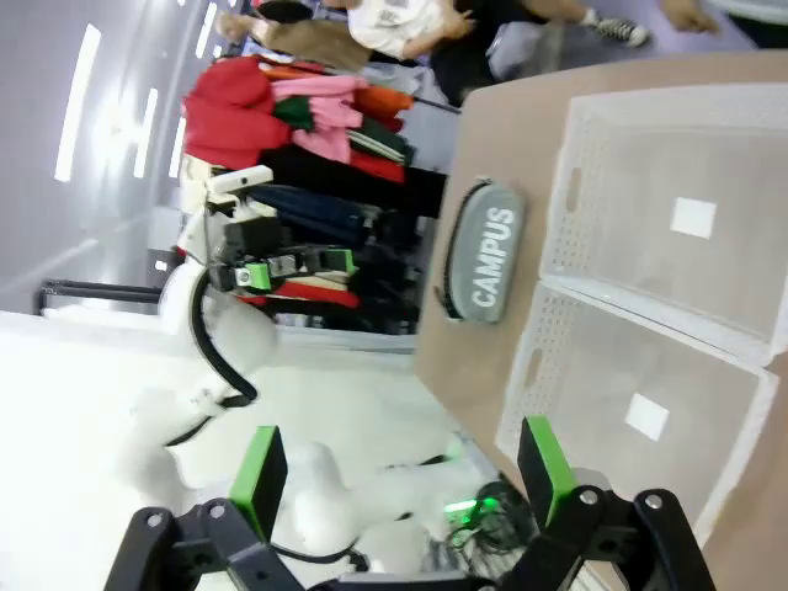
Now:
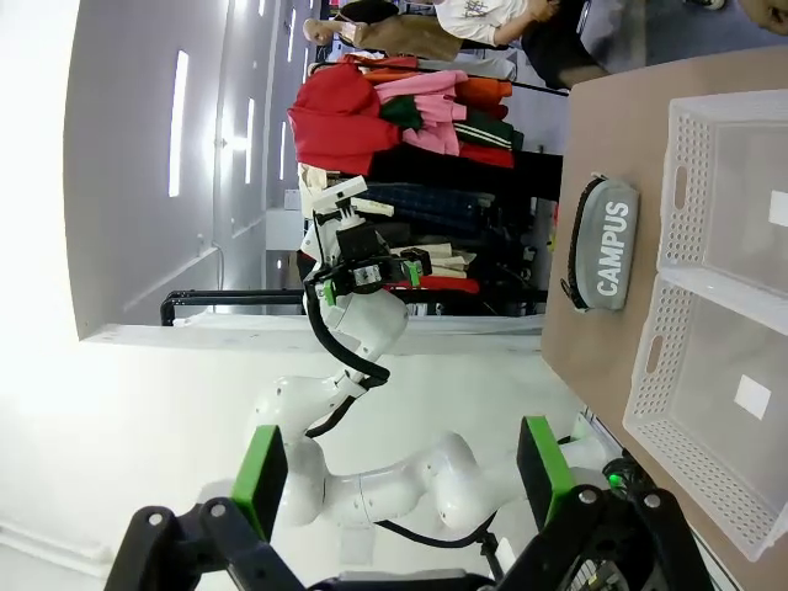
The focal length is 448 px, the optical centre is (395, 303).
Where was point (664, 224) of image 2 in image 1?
[551, 228]
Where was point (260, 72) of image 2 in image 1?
[168, 62]
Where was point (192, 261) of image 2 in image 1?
[71, 252]
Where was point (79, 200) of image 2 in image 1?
out of view
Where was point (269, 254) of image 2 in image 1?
[148, 253]
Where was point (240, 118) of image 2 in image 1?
[140, 107]
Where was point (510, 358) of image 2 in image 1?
[383, 375]
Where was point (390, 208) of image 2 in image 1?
[273, 210]
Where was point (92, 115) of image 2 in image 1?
out of view
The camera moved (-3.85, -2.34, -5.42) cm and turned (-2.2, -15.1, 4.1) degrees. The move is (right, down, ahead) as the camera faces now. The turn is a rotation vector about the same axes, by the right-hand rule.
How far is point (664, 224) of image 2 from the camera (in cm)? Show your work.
In image 1: (551, 228)
Lens distortion: too large to triangulate
Estimated depth ≈ 46.0 cm
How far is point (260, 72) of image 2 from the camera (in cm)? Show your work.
In image 1: (168, 62)
Lens distortion: too large to triangulate
Estimated depth ≈ 437.8 cm
